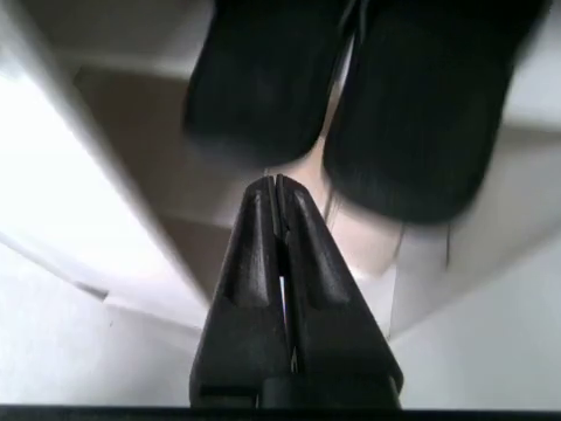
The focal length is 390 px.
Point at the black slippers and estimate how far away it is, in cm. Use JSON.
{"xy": [426, 105], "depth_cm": 20.0}
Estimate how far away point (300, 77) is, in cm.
21.8
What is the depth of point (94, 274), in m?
0.575
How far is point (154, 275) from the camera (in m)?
0.489
